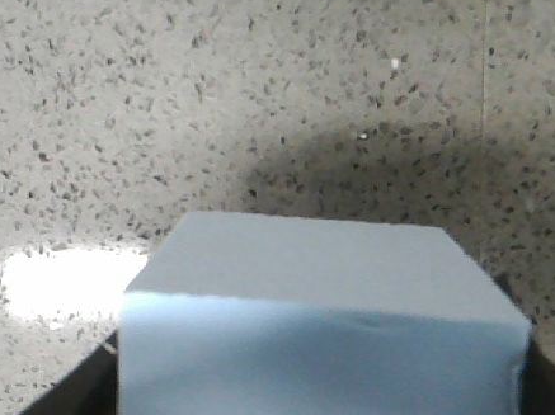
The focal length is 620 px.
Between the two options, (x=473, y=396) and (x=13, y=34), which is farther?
(x=13, y=34)

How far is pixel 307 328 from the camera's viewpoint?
89mm

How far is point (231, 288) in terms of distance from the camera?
92mm

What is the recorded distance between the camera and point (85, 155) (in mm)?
171

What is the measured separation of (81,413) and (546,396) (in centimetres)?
6.2

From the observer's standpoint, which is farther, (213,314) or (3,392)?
(3,392)

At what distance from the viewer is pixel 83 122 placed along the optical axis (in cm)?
17.0

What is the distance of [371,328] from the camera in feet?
0.29

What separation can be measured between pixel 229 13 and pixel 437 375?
0.369ft

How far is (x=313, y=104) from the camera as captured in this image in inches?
6.58

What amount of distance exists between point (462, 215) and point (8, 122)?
125 millimetres

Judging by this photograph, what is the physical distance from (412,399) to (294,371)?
0.02 metres

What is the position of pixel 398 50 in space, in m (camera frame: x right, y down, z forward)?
(0.032, -0.042, 0.164)

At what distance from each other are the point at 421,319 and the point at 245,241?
40 millimetres

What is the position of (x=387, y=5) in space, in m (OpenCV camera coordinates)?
(0.029, -0.053, 0.163)

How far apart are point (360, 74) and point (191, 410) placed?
0.342ft

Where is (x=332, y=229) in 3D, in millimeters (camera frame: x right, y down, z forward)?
(11, 4, 129)

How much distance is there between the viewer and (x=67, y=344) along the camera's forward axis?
0.580 ft

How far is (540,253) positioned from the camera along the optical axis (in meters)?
0.17

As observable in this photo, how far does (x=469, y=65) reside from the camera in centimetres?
16.4

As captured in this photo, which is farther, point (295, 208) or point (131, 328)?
point (295, 208)
